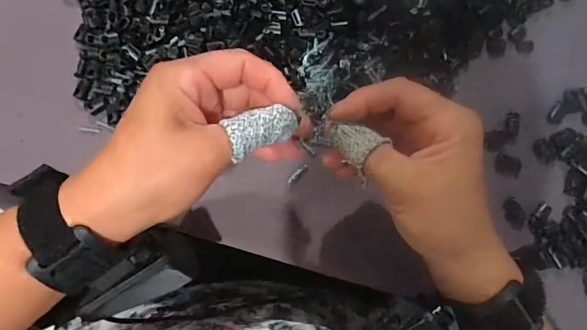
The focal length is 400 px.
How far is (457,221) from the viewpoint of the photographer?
0.213 metres

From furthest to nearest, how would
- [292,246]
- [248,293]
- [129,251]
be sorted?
[248,293]
[292,246]
[129,251]

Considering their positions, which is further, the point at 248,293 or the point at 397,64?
the point at 248,293

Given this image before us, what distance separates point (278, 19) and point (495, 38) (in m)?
0.193

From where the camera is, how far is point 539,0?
1.189ft

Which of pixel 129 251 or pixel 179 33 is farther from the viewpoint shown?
pixel 179 33

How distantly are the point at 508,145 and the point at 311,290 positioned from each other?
0.232 metres

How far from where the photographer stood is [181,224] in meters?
0.316

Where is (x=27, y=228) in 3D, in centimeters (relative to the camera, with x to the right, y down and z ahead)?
(-12.8, 3.1, 20.4)

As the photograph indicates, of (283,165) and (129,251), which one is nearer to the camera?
(129,251)

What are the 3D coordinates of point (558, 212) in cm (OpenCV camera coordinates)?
(22.6, 4.0, 32.9)

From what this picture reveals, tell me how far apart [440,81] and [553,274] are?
188 millimetres

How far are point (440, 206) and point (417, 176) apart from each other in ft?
0.066

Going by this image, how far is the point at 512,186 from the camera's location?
0.332 meters

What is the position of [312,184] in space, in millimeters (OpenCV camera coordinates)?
(16, 16, 329)

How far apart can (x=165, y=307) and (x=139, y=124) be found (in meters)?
0.234

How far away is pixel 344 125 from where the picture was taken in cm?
24.0

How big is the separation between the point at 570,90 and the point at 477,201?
218 mm

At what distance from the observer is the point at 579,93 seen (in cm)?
35.2

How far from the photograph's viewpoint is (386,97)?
230 mm

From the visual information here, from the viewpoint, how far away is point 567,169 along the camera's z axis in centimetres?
33.3

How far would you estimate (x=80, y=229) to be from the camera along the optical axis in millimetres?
206

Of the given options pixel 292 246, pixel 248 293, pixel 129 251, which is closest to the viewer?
pixel 129 251
